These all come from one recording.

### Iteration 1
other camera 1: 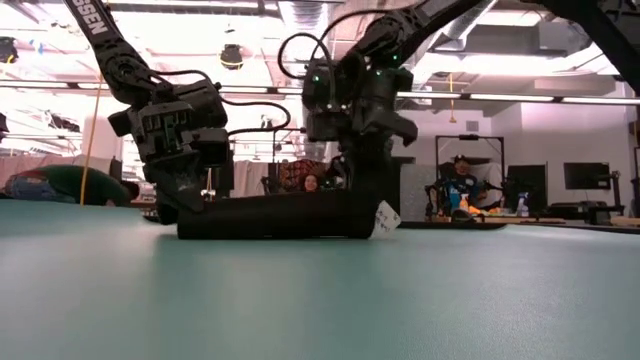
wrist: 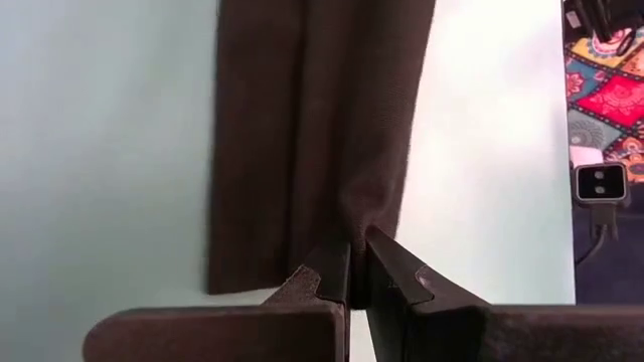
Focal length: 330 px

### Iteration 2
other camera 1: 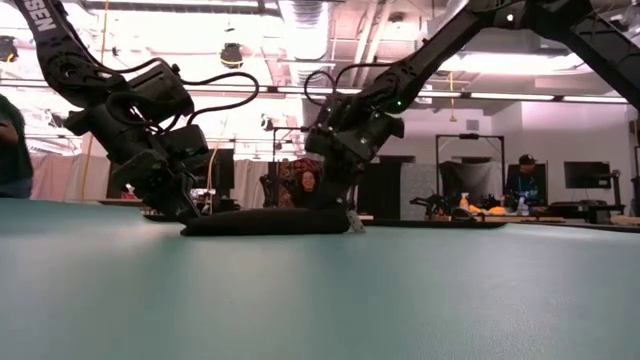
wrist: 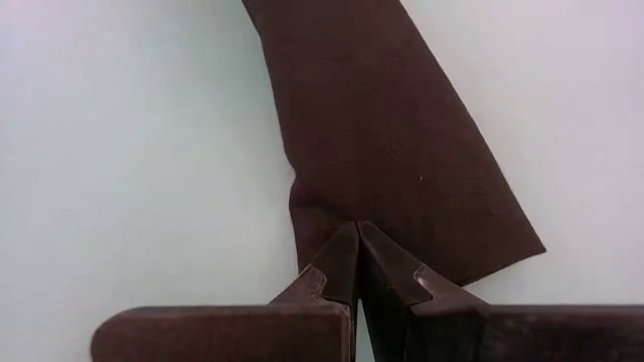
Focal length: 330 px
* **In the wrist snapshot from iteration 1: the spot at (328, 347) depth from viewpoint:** 1.5 inches
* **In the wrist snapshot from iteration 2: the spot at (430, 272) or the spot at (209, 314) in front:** The spot at (209, 314)
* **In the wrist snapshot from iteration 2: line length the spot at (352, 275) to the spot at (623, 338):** 1.8 inches
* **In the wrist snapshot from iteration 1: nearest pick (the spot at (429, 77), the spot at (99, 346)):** The spot at (99, 346)
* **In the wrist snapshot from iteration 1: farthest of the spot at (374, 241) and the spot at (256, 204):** The spot at (256, 204)
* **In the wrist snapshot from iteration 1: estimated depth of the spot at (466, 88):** 9.2 inches
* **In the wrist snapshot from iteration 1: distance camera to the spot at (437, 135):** 8.0 inches
